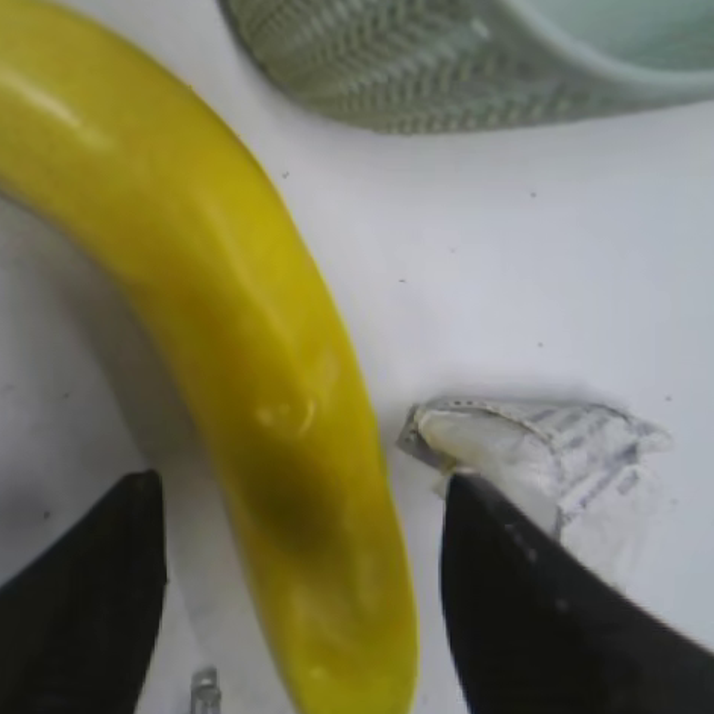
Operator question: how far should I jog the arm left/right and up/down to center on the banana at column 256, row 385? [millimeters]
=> 8 mm left; 19 mm up
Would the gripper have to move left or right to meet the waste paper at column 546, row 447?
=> right
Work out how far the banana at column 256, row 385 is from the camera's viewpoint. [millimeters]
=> 132 mm
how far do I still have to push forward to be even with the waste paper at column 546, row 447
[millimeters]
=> 33 mm
